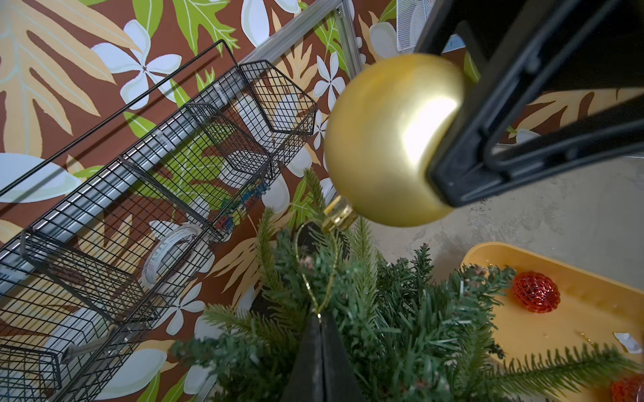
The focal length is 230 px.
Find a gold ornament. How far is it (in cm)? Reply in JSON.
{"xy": [396, 108], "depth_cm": 6.1}
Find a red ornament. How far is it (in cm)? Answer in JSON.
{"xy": [535, 290], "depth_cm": 32.8}
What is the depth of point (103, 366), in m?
0.217
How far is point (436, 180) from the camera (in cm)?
6.1
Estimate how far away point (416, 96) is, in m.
0.059
